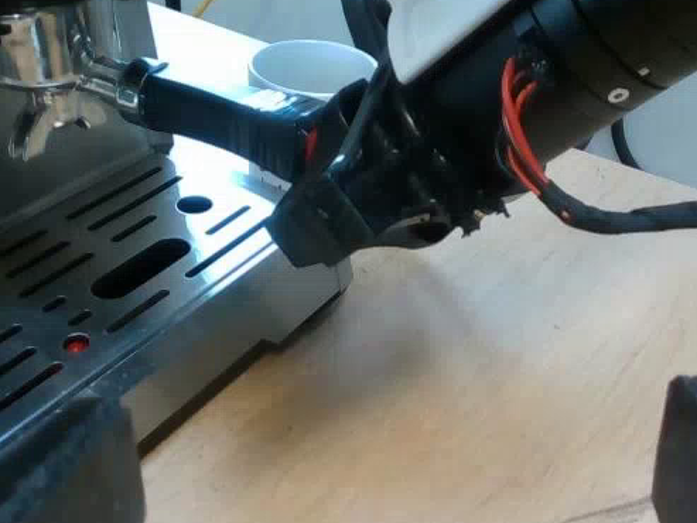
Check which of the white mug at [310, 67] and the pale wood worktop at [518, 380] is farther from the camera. The white mug, by depth.
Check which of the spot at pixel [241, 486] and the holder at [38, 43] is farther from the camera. The spot at pixel [241, 486], by depth.
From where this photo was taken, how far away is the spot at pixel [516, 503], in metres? 0.381 m, roughly.
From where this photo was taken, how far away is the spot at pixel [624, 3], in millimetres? I'd estimate 218 mm.
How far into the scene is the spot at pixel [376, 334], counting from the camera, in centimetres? I'd say 46.8 cm.
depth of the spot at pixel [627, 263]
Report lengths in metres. About 0.540 m from the camera.
